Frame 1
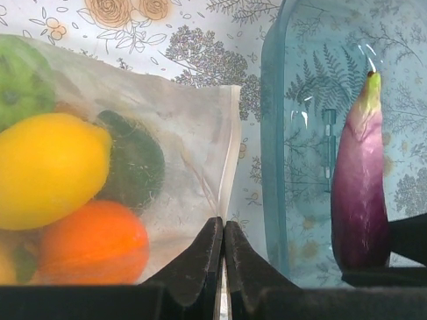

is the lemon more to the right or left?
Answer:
left
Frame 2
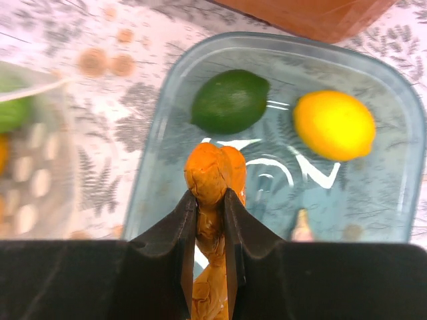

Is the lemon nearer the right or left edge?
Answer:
right
